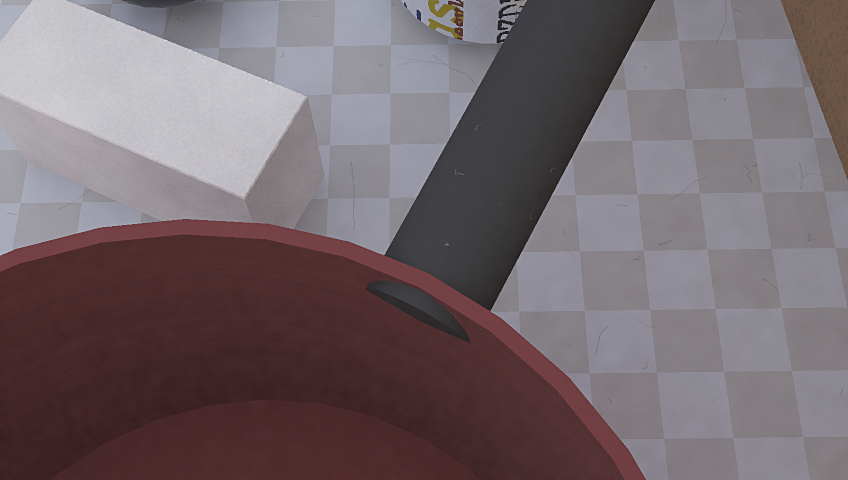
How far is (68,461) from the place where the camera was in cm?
25.3

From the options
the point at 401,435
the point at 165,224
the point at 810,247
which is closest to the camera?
the point at 165,224

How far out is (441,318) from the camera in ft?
0.577

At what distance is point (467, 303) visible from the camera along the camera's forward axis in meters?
0.174

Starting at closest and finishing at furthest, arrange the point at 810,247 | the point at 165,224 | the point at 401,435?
1. the point at 165,224
2. the point at 401,435
3. the point at 810,247

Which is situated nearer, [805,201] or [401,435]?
[401,435]

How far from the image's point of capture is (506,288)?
0.278 metres

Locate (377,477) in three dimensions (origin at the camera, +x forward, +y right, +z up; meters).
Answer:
(0.253, -0.011, -0.058)

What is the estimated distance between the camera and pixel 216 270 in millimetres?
193

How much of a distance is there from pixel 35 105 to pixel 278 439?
103 millimetres

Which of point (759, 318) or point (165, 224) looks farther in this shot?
point (759, 318)

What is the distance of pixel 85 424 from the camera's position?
0.799 feet

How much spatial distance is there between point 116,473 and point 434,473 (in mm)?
78

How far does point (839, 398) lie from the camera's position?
0.263 m

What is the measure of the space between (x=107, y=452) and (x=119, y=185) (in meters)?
0.071

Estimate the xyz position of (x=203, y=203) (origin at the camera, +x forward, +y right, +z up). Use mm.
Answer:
(260, -55, 9)

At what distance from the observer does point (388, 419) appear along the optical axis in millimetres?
256

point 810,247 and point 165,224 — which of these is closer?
point 165,224

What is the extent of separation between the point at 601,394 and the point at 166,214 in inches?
4.94

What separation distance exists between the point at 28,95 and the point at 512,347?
153 millimetres

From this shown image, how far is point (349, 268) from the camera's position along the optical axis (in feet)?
0.596

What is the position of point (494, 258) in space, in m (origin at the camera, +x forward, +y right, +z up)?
(0.180, 0.012, -0.003)
